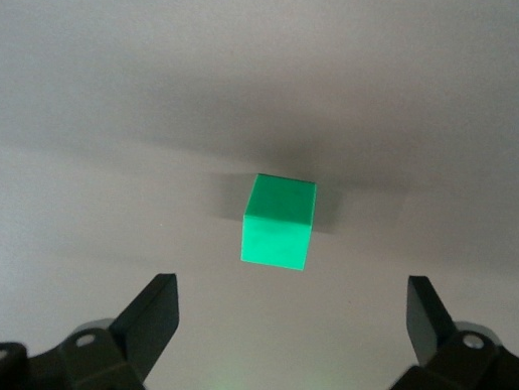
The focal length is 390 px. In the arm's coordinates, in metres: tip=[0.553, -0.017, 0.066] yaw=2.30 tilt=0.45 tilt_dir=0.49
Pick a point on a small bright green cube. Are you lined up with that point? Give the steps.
Small bright green cube: pixel (278, 219)
Going straight down, the gripper lands at: (305, 234)
Error right in the picture ≈ -0.014 m
Error up in the picture ≈ 0.008 m
Picture right, in the arm's axes = (cos(yaw), sin(yaw)) = (cos(2.30), sin(2.30)) = (-0.666, 0.746)
Picture up, in the arm's axes = (-sin(yaw), cos(yaw)) = (-0.746, -0.666)
Move = error right × picture right + error up × picture up = -0.014 × (-0.666, 0.746) + 0.008 × (-0.746, -0.666) = (0.003, -0.016) m
Target = tip + move = (0.553, -0.017) + (0.003, -0.016) = (0.556, -0.033) m
Length of the move = √(0.003² + (-0.016)²) = 0.016 m
Lined up (within 0.02 m)? 0.016 < 0.02, so yes
